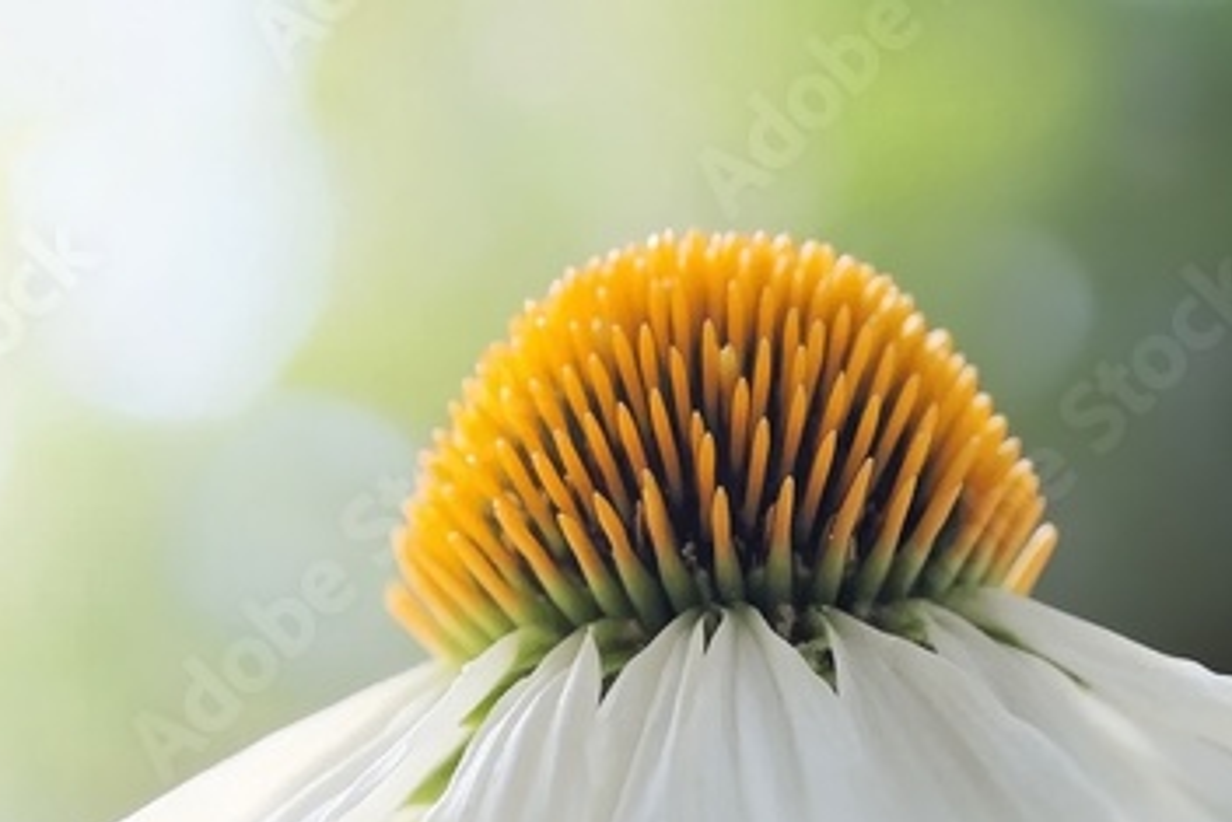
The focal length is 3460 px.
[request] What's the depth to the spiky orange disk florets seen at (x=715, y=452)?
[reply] 183mm.
